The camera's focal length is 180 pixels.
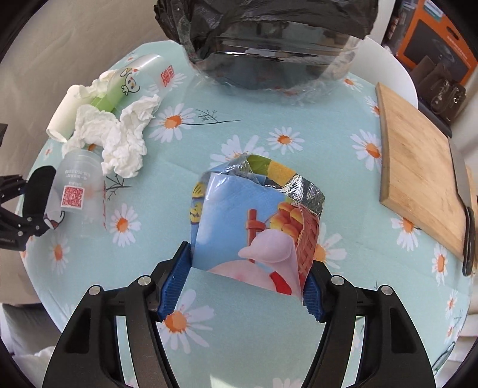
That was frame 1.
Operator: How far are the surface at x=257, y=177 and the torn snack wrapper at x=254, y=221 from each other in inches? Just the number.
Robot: 0.9
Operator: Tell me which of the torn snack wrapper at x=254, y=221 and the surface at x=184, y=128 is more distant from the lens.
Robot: surface at x=184, y=128
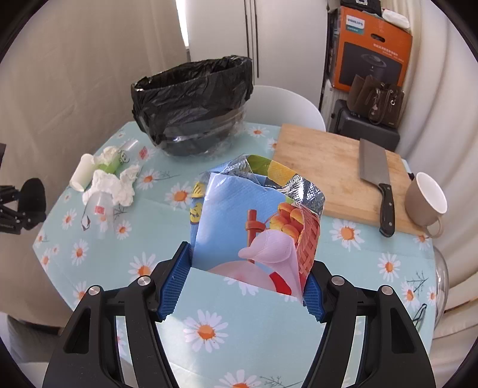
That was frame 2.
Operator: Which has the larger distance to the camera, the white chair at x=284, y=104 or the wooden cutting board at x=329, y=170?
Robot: white chair
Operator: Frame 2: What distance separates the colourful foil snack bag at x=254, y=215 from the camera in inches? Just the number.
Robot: 3.7
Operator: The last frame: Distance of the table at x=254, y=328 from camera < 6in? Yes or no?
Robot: No.
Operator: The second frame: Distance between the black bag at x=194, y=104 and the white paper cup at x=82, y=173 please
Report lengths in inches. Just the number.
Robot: 14.2
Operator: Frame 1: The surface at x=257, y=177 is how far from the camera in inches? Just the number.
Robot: 3.9
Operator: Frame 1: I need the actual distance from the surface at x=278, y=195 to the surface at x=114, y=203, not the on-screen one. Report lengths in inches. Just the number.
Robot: 6.5
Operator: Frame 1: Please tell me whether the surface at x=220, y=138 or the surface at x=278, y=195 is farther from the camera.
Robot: surface at x=220, y=138
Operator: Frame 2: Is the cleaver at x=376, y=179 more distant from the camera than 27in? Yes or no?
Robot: No.
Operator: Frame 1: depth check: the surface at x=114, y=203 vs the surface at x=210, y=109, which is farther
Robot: surface at x=210, y=109
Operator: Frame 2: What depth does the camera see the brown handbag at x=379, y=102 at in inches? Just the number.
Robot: 22.8
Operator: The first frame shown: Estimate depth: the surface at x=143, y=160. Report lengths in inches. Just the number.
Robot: 7.0
